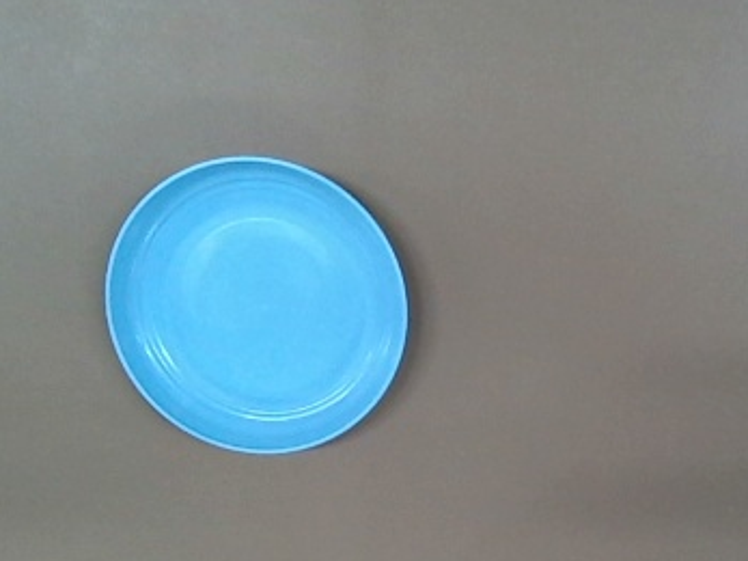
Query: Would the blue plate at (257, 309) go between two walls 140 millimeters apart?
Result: no
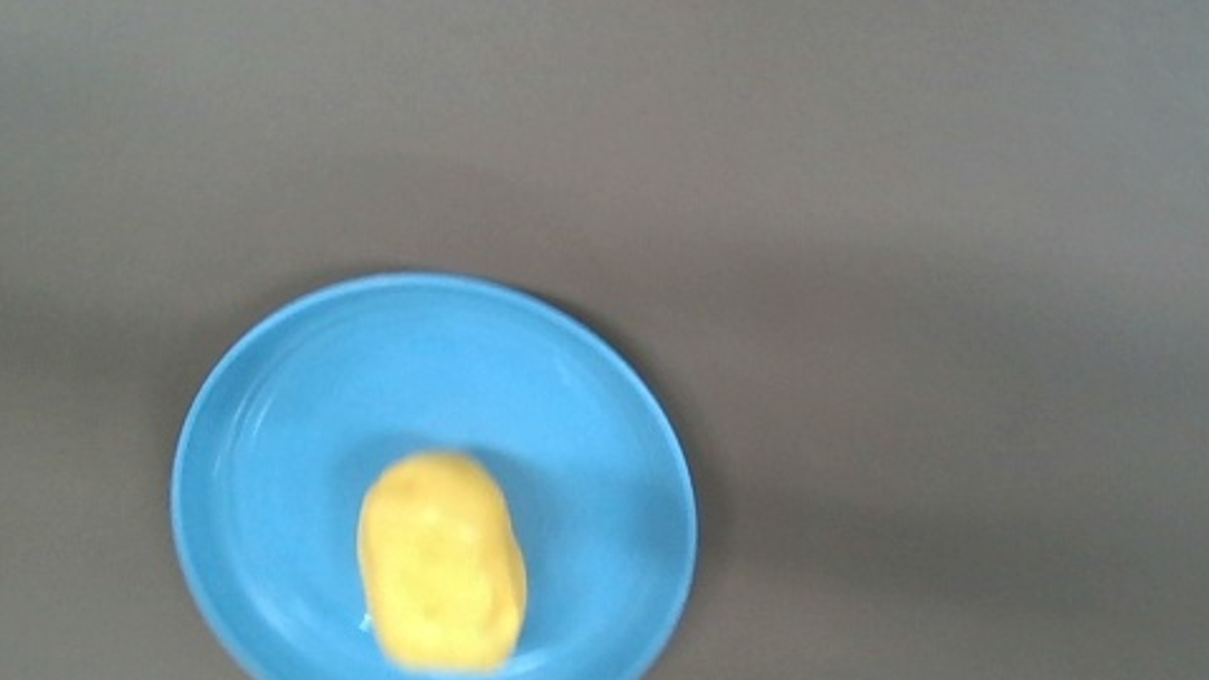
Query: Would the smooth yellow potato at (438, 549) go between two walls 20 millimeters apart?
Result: no
